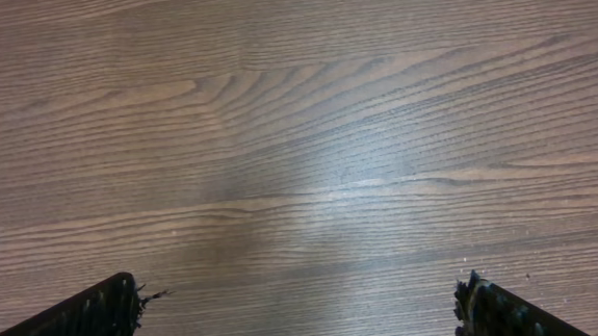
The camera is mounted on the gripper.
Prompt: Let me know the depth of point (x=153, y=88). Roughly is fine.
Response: approx. 13in

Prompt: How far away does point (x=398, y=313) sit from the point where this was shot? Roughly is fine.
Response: approx. 12in

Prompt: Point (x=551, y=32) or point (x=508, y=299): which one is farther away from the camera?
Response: point (x=551, y=32)

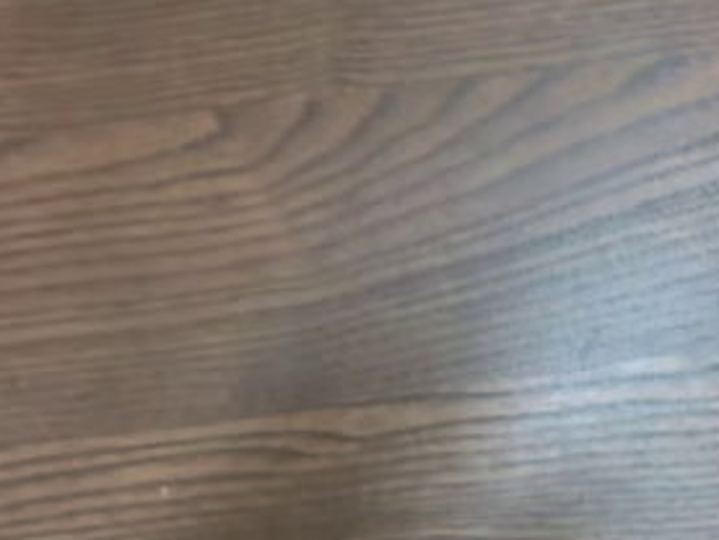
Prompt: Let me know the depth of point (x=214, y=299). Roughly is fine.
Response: approx. 13in

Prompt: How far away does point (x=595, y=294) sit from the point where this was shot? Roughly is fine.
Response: approx. 12in

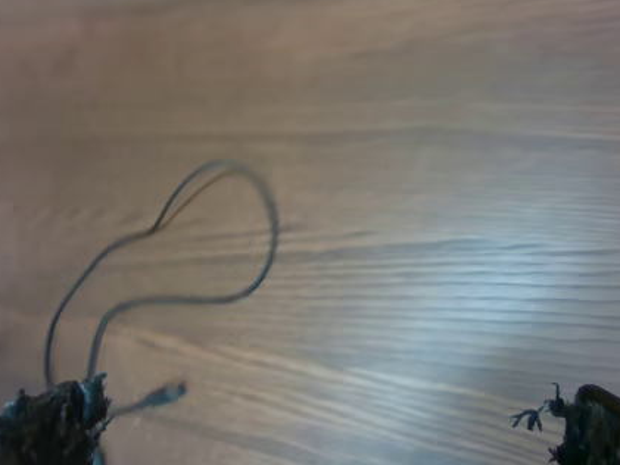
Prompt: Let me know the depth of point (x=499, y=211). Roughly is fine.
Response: approx. 15in

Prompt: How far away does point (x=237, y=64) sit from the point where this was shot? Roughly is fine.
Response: approx. 21in

